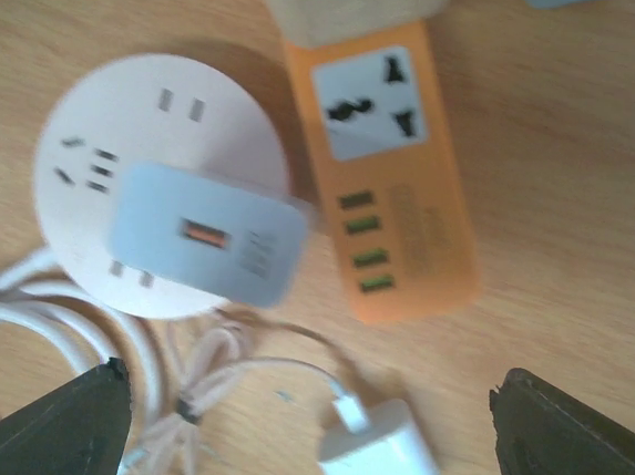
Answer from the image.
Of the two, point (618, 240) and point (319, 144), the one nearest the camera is point (319, 144).
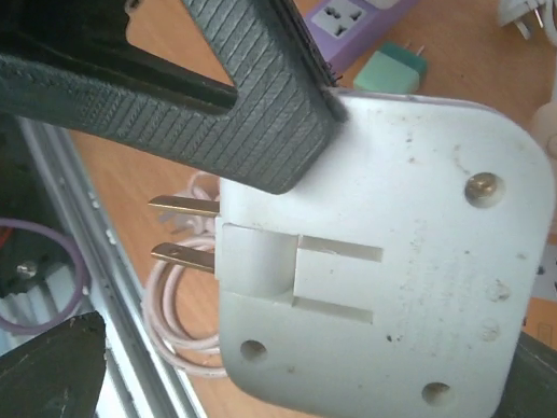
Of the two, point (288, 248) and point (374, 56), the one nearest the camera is point (288, 248).
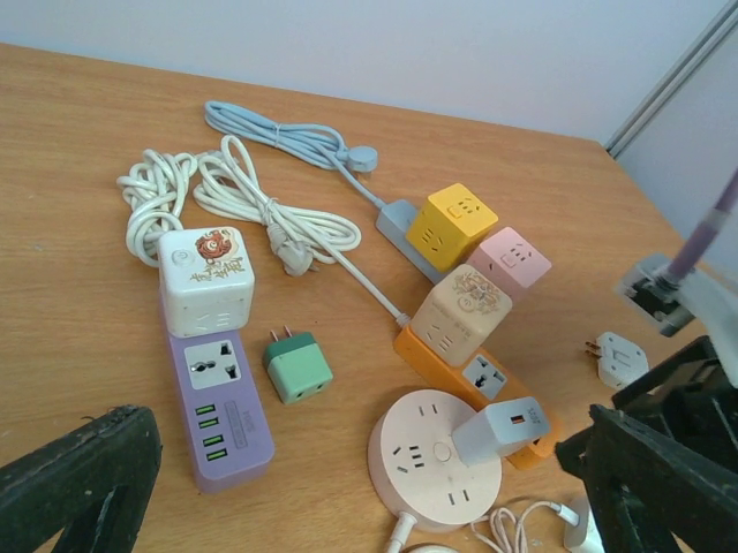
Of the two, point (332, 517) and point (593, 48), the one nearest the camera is point (332, 517).
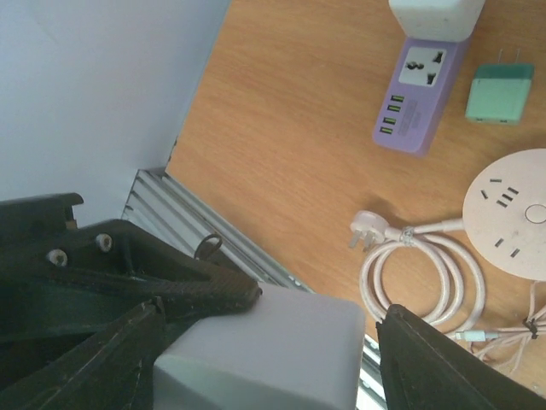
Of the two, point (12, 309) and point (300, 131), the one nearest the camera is point (12, 309).
